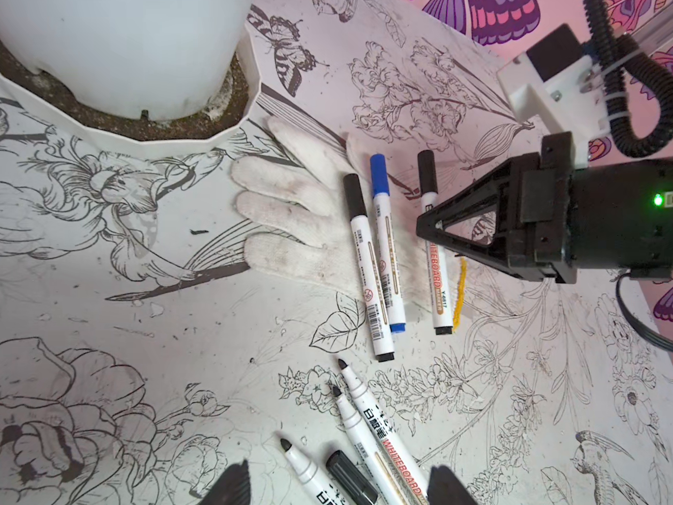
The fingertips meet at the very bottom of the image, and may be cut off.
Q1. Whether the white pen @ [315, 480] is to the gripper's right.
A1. No.

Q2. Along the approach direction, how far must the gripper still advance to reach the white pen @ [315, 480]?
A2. Around 2.6 in.

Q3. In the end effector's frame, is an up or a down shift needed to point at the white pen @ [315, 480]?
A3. Down.

